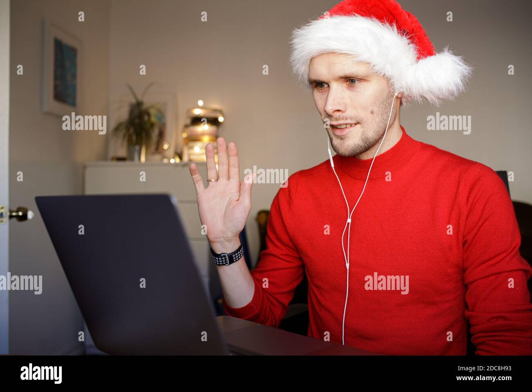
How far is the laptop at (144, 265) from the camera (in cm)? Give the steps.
Edge pixels: (35, 199), (229, 353)
True size: about 34.0 cm
Apparent size = sqrt((229 - 35)^2 + (353 - 199)^2) = 248 px
Focal length: about 450 px
Depth = focal length * true size / apparent size = 450 * 34.0 / 248 = 61.7 cm
